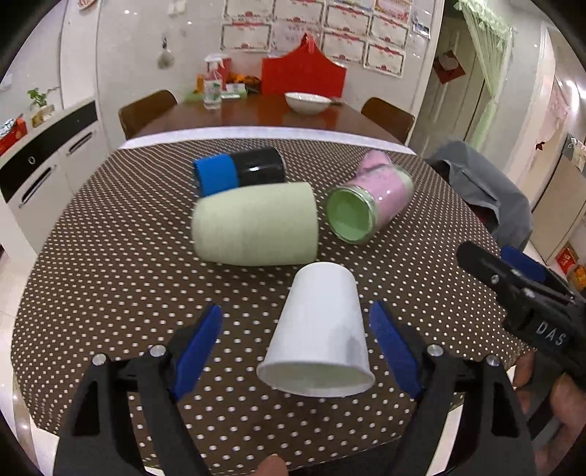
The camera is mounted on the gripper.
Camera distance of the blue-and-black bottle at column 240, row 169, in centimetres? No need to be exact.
25 cm.

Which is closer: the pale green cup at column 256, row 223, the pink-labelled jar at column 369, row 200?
The pale green cup.

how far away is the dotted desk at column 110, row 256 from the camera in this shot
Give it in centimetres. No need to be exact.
20 cm.

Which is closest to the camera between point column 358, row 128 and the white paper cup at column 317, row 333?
The white paper cup at column 317, row 333.

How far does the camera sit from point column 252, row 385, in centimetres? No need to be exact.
15 cm.

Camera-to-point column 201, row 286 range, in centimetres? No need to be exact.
20 cm.

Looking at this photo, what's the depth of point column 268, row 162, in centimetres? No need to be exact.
27 cm.

